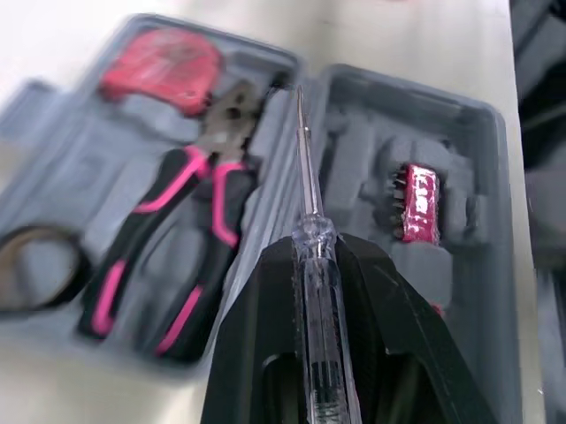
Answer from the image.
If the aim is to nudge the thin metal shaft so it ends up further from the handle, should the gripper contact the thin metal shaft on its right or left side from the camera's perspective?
left
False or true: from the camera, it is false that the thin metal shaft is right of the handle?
false
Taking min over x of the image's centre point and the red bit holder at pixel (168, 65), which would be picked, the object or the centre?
the object
